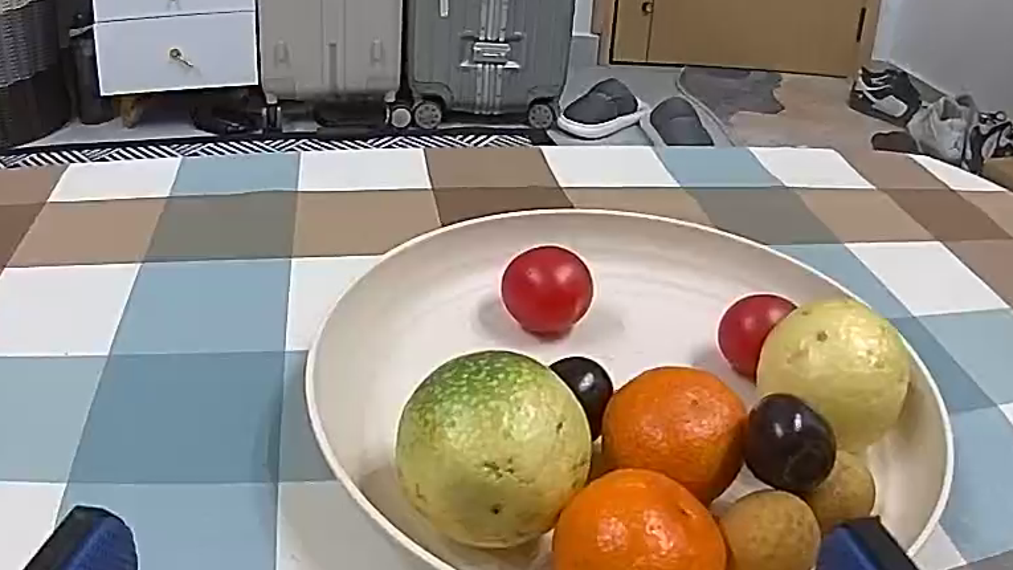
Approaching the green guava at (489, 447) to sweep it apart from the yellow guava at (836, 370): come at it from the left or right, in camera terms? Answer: right
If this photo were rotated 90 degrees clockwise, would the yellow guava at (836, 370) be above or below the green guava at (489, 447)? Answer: below
